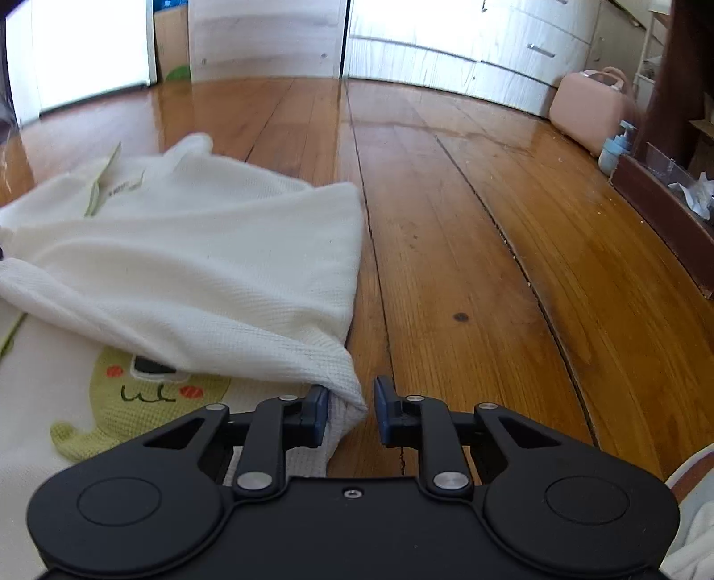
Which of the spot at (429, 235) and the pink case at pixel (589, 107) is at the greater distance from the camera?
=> The pink case at pixel (589, 107).
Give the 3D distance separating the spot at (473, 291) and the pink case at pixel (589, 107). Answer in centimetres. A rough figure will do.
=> Roughly 79 centimeters.
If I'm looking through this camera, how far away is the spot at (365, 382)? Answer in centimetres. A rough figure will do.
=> Roughly 18 centimeters.
